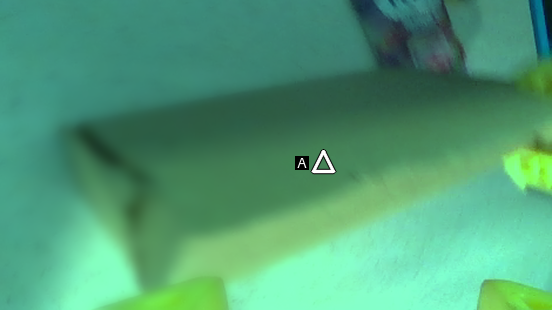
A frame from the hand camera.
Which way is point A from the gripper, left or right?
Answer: left
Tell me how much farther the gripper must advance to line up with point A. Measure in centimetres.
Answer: approx. 10.5 cm
